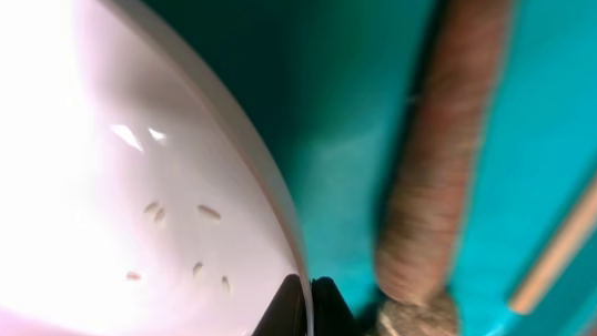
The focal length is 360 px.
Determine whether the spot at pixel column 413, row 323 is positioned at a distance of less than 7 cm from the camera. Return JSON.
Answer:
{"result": false}
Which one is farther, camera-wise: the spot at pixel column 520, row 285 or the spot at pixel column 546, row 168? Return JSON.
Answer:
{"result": "spot at pixel column 520, row 285"}
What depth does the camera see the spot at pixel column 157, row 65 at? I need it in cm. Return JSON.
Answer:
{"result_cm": 9.9}
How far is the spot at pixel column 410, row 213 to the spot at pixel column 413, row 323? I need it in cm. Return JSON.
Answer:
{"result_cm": 5.6}
